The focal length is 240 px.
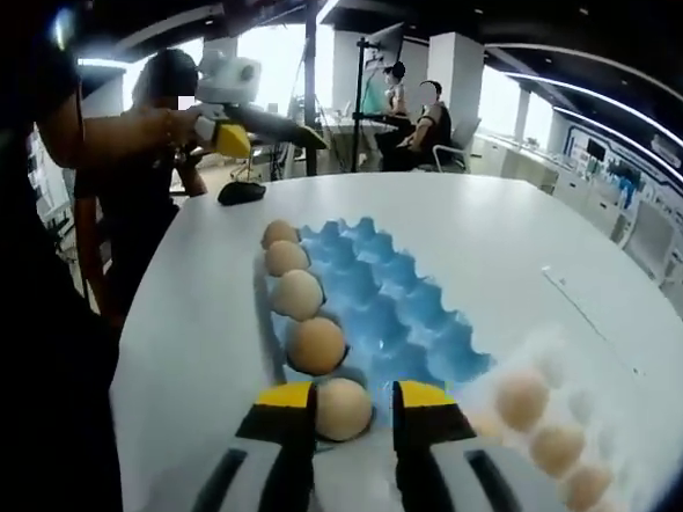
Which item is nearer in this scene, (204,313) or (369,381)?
(369,381)

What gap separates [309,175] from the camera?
768 mm

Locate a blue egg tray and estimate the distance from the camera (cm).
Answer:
(387,307), 18.9 cm

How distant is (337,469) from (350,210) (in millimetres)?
373

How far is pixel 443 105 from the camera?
1706 mm

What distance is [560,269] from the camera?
289mm

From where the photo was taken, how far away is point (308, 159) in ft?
2.43

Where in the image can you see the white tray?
[560, 382]

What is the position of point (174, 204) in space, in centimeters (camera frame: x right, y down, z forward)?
(-67.8, -21.5, 80.0)

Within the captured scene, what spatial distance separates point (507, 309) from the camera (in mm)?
225

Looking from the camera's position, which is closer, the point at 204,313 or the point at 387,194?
the point at 204,313

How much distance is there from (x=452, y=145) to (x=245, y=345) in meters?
2.25

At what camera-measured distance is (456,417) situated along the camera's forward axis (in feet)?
0.21

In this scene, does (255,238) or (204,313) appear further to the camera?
(255,238)

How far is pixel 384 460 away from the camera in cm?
9.6

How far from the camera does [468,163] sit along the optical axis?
1.86 meters

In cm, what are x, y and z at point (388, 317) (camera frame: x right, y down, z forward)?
(3.7, 4.9, 18.5)

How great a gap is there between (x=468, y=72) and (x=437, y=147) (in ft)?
10.04

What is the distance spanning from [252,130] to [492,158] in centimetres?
321.8
